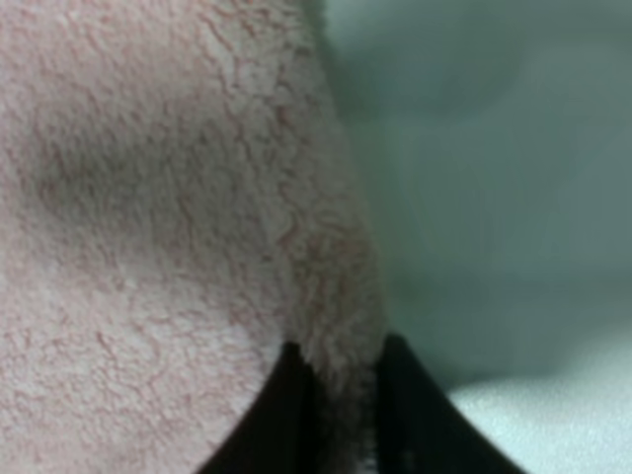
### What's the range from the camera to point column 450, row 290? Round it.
10 cm

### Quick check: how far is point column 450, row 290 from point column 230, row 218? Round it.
4 cm

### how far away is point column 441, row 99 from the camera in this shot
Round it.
9 cm

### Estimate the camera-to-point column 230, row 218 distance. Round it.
10 cm

